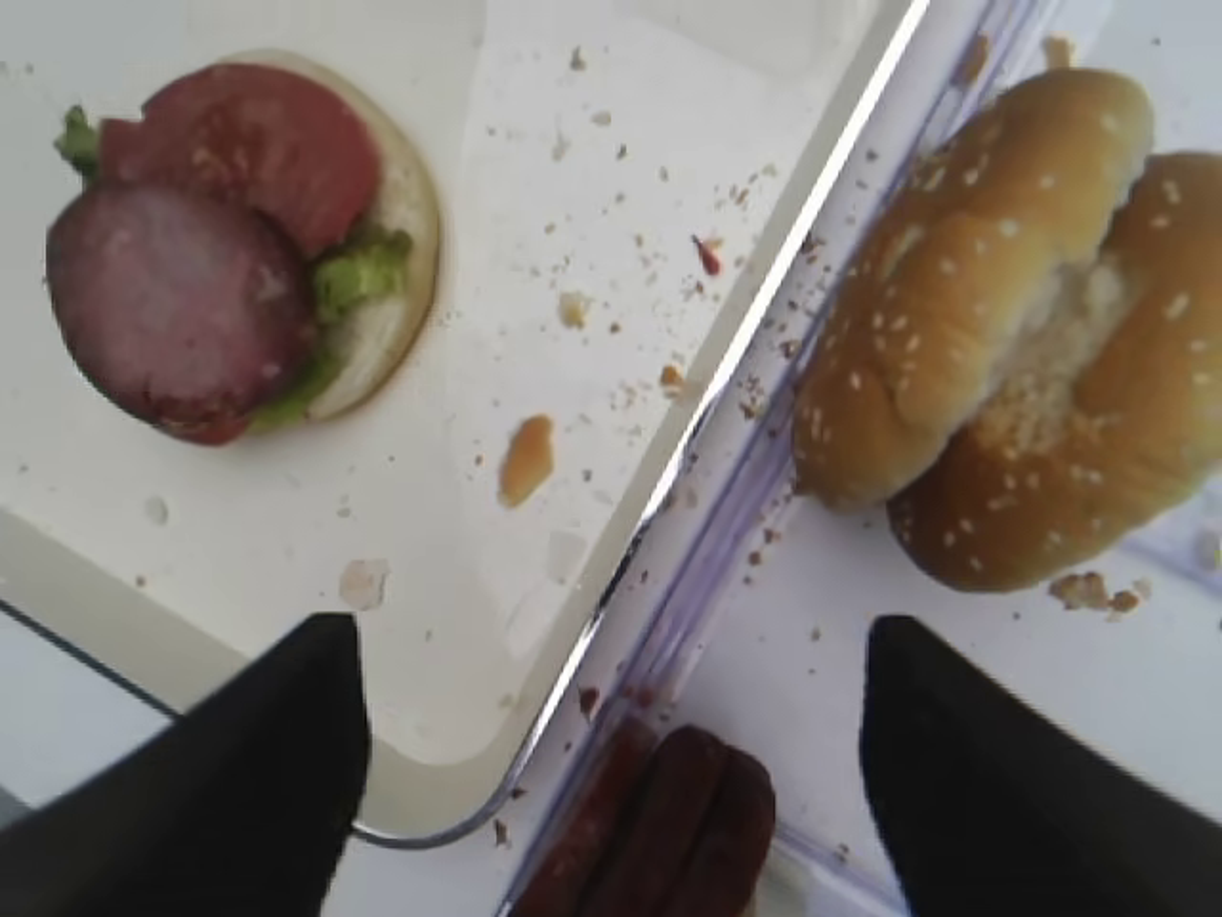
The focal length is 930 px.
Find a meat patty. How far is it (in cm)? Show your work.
Pixel: (180, 295)
Endpoints: (67, 210), (283, 389)
Size in the image = √((283 − 67)² + (389 − 210)²) = 281 px
Physical size ≈ 6.0 cm
Depth = focal length × physical size ÷ size in the image = 930 × 6.0 ÷ 281 = 19.9 cm
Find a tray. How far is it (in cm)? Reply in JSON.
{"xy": [167, 558], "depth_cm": 24.8}
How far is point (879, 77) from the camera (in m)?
0.204
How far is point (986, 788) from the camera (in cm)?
8.6
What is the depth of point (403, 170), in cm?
22.4
